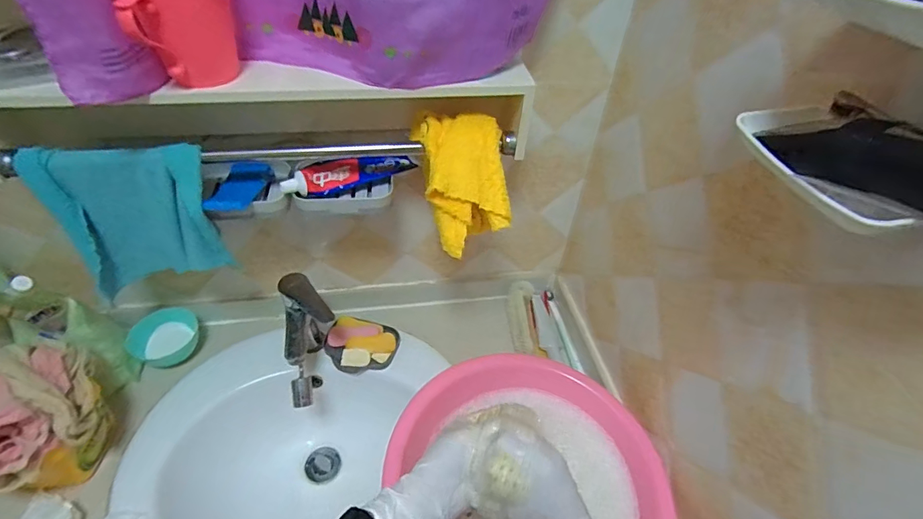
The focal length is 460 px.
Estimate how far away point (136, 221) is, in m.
0.539
